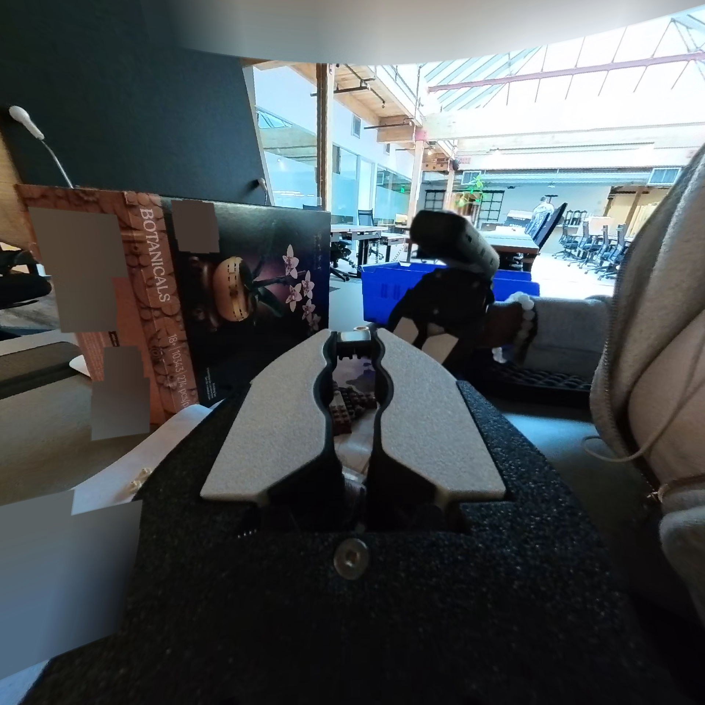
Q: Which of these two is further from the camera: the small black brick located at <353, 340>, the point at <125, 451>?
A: the point at <125, 451>
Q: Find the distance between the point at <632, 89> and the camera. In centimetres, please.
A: approximately 446.0 cm
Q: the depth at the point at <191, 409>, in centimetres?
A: approximately 26.9 cm
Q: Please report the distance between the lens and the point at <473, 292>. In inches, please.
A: approximately 10.8 in
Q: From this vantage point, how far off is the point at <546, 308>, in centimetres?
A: approximately 31.0 cm
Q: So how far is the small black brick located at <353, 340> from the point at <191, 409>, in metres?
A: approximately 0.211 m
